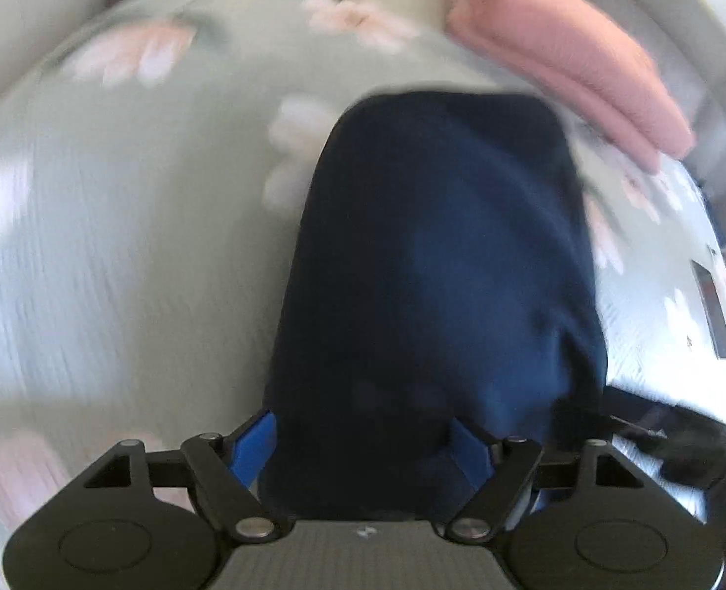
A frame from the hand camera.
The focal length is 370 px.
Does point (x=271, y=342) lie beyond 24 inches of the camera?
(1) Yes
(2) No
2
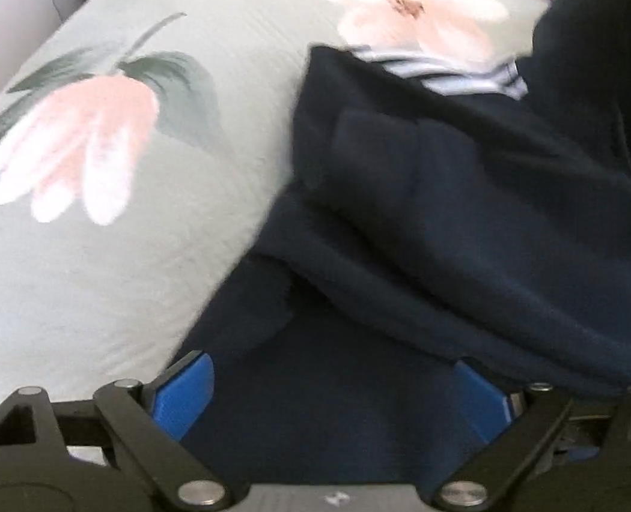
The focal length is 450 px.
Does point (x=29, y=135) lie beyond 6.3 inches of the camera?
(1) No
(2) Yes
2
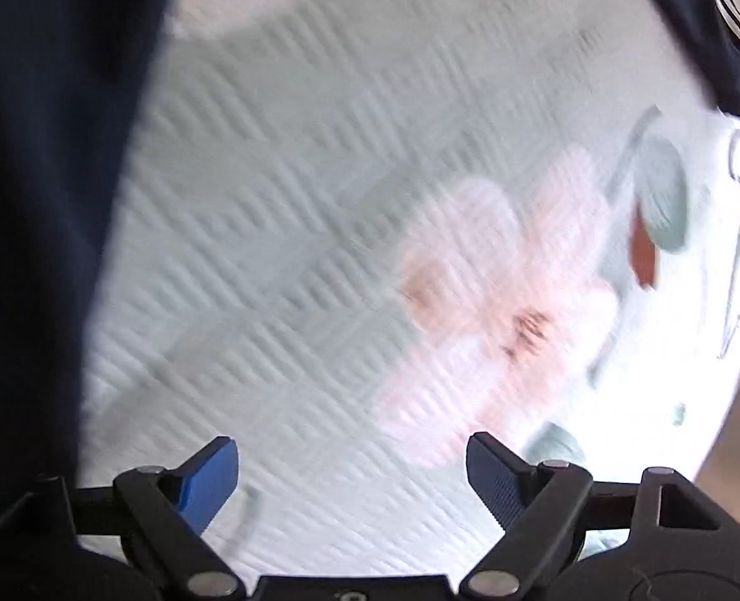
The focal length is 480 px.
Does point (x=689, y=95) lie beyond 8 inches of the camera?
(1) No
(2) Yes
2
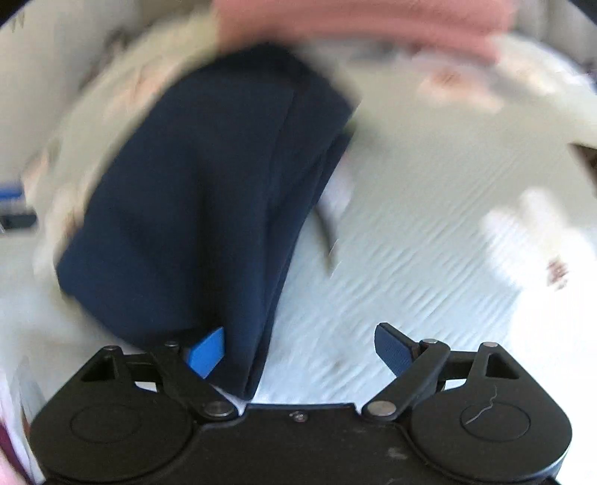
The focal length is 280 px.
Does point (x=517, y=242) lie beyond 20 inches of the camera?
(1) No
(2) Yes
1
